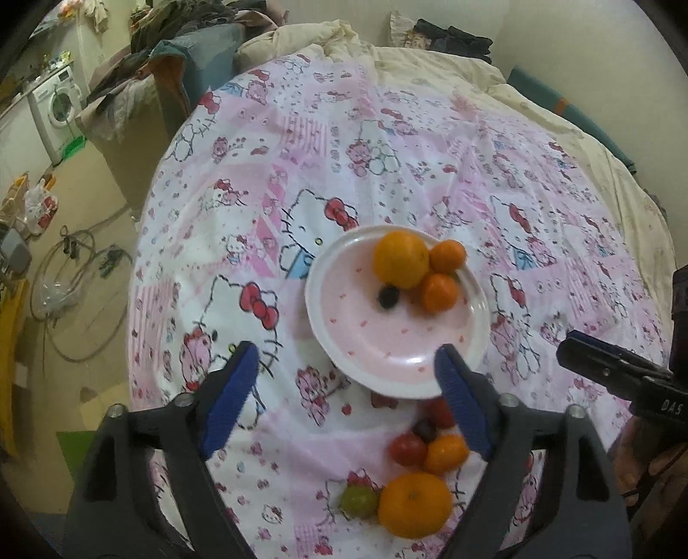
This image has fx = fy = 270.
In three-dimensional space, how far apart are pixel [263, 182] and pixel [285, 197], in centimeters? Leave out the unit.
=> 3.8
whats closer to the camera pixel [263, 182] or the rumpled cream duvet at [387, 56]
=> pixel [263, 182]
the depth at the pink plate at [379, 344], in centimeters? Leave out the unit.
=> 25.3
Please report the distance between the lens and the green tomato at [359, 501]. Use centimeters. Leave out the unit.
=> 15.2
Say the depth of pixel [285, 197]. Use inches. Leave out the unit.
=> 12.2
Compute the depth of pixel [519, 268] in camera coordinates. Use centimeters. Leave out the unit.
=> 32.6
